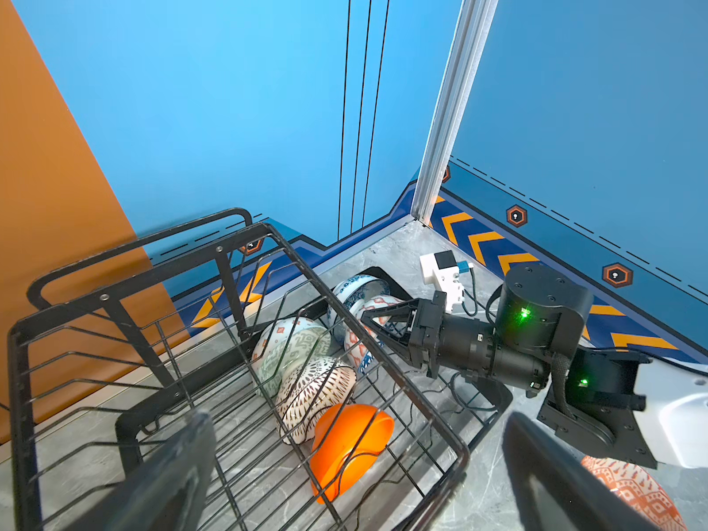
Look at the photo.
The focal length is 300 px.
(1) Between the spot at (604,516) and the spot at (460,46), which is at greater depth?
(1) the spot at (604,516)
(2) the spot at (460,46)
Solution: 2
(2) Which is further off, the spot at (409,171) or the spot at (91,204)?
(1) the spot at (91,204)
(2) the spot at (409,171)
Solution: 2
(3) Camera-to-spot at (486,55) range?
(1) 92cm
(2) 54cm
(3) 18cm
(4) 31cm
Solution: 2
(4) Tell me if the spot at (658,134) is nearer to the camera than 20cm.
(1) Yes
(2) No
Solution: 2
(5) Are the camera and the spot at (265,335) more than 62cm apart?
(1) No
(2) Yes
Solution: 1
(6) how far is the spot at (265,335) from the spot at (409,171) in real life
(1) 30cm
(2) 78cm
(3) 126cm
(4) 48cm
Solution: 4
